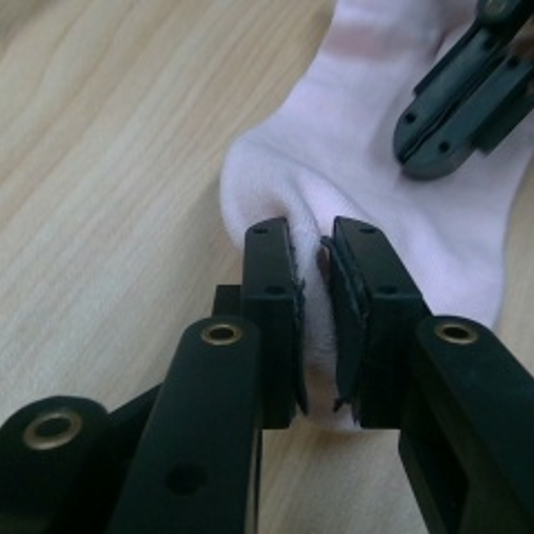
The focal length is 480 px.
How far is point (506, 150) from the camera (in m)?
0.17
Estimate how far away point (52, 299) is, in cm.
12.6
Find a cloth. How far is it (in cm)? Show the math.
Position in the image: (310, 165)
Edges: (268, 118), (501, 290)
Apparent span = √((501 − 268)² + (290 − 118)²) = 290 px
Physical span ≈ 9.0 cm
Depth = focal length × physical span / apparent span = 480 × 9.0 / 290 = 14.9 cm
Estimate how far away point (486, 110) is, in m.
0.13
